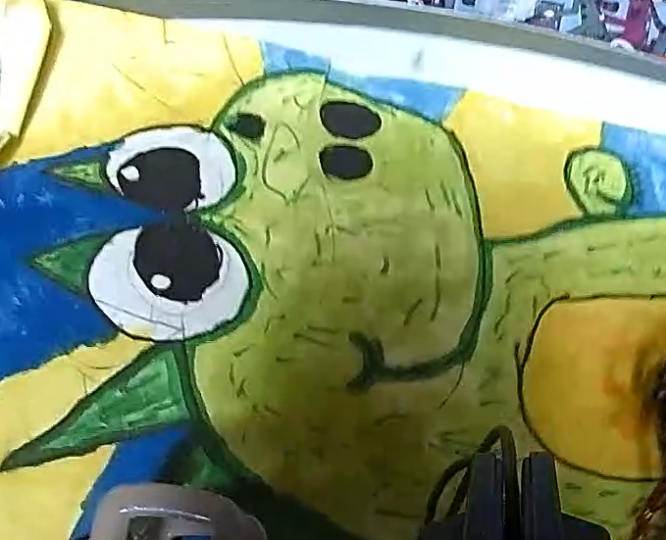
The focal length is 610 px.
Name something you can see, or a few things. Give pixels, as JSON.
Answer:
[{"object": "thin dark cord", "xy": [505, 434]}]

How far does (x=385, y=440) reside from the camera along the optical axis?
0.554 ft

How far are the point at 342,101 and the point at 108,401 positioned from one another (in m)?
0.14

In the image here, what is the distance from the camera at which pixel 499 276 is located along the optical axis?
203 millimetres

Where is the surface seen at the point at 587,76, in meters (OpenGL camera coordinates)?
(0.108, 0.089, -0.241)

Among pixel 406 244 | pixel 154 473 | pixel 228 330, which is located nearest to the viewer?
pixel 154 473

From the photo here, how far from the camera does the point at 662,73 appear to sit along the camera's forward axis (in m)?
0.24

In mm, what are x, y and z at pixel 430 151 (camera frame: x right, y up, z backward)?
(37, 46, -230)

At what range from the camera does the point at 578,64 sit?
9.40 inches

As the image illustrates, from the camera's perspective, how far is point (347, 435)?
169mm

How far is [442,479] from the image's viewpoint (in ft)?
0.54

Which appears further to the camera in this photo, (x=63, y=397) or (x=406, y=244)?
(x=406, y=244)

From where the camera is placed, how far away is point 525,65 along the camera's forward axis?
0.794ft

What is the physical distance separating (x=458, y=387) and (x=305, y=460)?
0.05m

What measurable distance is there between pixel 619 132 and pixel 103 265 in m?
0.22

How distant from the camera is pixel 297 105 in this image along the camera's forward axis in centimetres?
23.5

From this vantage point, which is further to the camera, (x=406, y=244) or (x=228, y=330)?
(x=406, y=244)
